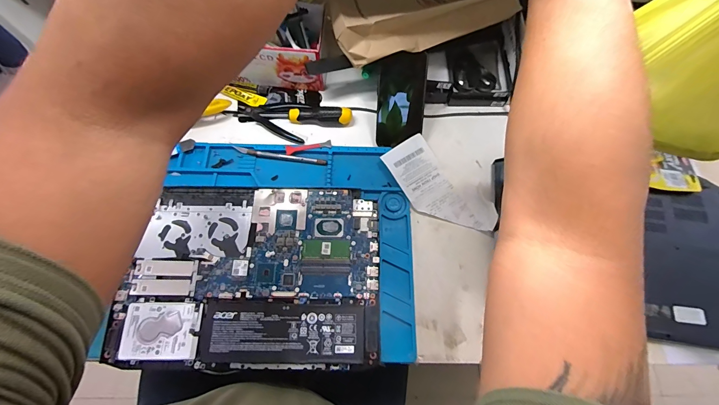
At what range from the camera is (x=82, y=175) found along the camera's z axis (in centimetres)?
17.1

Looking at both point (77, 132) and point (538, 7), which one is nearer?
point (77, 132)

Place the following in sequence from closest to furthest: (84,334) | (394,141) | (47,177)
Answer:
(47,177) < (84,334) < (394,141)

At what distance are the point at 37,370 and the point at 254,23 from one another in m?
0.227

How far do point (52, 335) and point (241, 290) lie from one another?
11.14 inches

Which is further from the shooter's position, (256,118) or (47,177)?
(256,118)

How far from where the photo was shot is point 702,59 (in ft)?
0.766

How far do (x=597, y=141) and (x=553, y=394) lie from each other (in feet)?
0.494

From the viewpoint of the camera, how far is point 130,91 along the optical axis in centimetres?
17.9

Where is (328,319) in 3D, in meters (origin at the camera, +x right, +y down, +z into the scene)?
(-0.041, 0.156, 0.423)

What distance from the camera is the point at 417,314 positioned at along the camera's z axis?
0.447m

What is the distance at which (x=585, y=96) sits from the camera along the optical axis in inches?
8.15

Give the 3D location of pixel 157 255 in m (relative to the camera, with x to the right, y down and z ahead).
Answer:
(-0.290, 0.077, 0.456)

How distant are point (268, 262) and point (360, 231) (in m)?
0.137

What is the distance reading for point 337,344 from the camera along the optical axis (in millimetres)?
413

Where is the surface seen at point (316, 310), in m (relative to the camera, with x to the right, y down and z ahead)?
(-0.058, 0.146, 0.427)

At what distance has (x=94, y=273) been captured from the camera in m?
0.181

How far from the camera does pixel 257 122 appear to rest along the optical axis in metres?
0.551

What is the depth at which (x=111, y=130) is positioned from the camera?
0.180 m

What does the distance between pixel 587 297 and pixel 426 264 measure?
28.9 cm

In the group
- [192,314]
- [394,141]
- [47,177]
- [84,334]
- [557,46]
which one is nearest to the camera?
[47,177]

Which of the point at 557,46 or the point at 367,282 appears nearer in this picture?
the point at 557,46

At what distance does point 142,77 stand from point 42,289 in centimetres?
12.2
